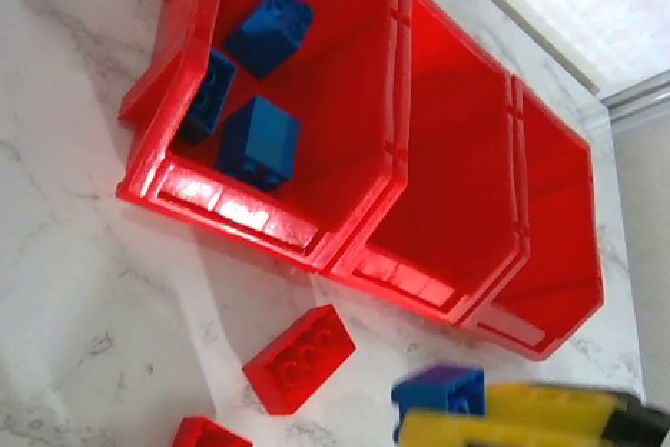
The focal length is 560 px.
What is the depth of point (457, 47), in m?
0.367
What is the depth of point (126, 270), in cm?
27.2
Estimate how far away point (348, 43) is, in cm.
33.2
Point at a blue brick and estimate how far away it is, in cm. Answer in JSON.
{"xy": [202, 118], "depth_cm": 29.0}
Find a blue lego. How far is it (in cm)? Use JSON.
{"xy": [272, 32], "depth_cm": 31.3}
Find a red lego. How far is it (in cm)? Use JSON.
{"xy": [304, 357], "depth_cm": 30.8}
